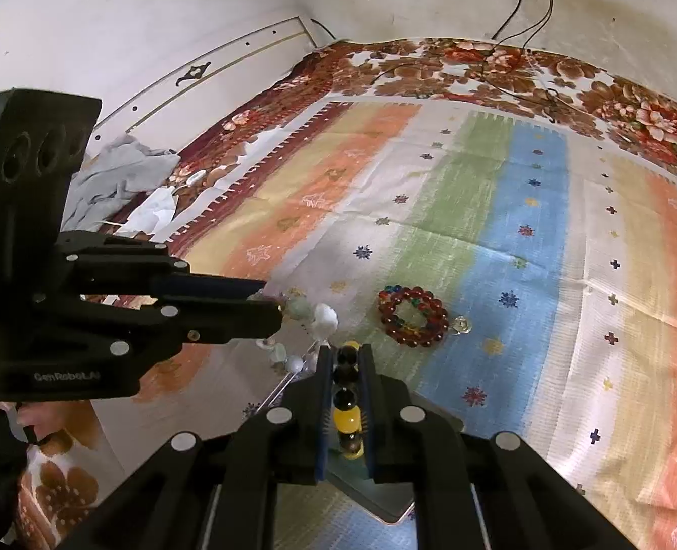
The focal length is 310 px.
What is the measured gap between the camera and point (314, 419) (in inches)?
3.13

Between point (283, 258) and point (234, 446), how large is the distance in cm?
36.1

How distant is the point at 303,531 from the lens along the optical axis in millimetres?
204

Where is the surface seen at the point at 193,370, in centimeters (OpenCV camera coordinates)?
(-17.7, 11.5, 33.4)

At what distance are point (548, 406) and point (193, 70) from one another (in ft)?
3.985

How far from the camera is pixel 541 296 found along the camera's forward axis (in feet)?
0.970

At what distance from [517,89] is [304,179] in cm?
64.2

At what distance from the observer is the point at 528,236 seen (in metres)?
0.349

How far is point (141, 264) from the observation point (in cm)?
13.0

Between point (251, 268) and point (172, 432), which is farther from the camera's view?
point (251, 268)

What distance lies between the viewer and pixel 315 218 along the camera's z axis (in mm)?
459

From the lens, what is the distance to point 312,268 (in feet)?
1.302

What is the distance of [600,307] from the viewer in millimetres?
264

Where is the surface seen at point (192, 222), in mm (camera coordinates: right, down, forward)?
(-273, -98, 529)

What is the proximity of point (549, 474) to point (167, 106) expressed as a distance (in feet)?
3.639

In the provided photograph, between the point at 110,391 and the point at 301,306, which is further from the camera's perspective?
the point at 301,306

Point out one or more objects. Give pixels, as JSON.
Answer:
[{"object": "yellow-and-black bracelet", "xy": [345, 411]}]

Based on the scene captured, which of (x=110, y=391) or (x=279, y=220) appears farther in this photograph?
(x=279, y=220)
